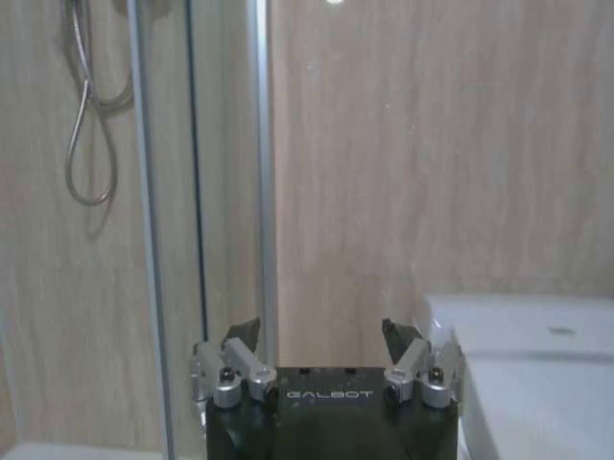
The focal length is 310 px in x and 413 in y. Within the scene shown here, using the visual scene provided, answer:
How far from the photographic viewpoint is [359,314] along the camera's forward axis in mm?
850

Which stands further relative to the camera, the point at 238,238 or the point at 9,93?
the point at 9,93

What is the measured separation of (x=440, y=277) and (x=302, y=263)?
1.206 ft

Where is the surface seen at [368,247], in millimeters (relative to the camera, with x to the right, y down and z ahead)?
(153, 24, 829)

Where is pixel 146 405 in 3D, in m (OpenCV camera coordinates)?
(-0.499, 0.386, 0.940)

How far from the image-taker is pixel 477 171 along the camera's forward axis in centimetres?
78.1

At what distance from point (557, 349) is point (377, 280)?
0.394 meters

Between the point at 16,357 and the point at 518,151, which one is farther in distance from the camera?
the point at 16,357

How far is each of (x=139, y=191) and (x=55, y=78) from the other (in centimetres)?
33.3

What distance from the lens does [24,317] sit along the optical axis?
0.940 meters

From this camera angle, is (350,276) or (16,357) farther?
(16,357)

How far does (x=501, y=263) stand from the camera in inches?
31.56

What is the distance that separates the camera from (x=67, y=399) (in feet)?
3.142

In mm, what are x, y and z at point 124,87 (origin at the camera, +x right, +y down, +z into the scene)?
(-504, -301, 834)

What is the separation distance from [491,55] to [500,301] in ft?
1.462

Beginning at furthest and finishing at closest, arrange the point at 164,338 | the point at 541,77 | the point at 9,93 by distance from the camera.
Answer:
the point at 9,93, the point at 541,77, the point at 164,338

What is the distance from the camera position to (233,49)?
0.708 m

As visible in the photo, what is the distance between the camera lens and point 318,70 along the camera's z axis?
2.652 ft

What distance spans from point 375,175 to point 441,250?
0.227m

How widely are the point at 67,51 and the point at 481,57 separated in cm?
108.3

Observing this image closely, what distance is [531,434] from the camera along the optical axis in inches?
18.45

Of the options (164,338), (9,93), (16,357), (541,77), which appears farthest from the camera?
(16,357)

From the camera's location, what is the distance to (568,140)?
75.3 centimetres
